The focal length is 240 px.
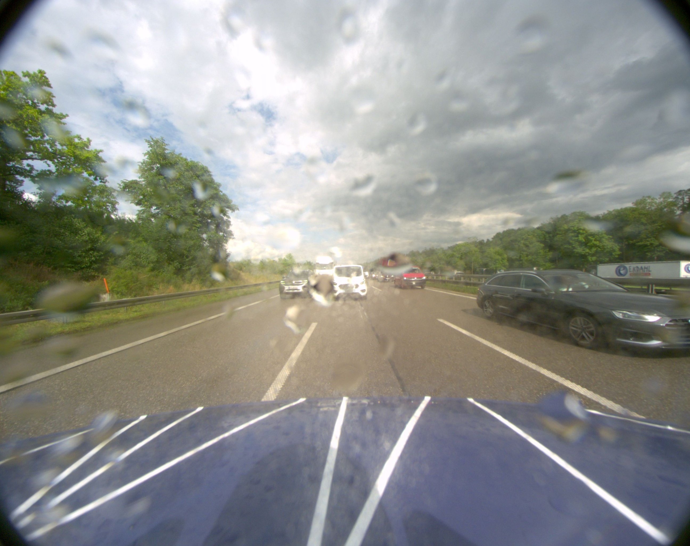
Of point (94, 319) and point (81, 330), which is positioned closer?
point (81, 330)

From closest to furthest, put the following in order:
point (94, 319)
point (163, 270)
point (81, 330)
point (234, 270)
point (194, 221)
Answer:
point (81, 330), point (94, 319), point (163, 270), point (194, 221), point (234, 270)

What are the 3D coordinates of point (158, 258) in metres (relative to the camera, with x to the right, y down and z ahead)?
(-13.24, -1.19, 17.04)

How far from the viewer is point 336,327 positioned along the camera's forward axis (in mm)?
7344

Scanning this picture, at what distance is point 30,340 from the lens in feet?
20.6

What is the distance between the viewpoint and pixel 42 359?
5225 mm

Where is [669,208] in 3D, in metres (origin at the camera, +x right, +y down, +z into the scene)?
(76.45, -15.85, 57.36)

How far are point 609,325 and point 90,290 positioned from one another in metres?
18.5

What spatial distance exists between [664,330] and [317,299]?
43.3 ft

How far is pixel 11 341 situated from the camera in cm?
627

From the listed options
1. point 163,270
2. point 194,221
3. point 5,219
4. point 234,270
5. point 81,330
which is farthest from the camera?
point 234,270

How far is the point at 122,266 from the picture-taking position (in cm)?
1402

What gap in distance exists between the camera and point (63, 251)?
11.4 metres

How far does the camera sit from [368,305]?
12.0 m

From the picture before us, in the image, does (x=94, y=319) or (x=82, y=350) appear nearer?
(x=82, y=350)

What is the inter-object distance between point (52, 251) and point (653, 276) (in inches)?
2788

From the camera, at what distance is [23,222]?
459 inches

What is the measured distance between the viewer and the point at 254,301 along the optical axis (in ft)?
48.2

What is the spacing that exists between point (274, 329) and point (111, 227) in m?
15.2

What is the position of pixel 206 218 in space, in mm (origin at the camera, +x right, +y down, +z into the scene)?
(-12567, -5126, 21804)

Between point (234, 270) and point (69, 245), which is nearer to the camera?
point (69, 245)

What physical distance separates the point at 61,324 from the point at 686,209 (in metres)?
88.2

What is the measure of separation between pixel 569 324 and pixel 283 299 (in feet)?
43.0
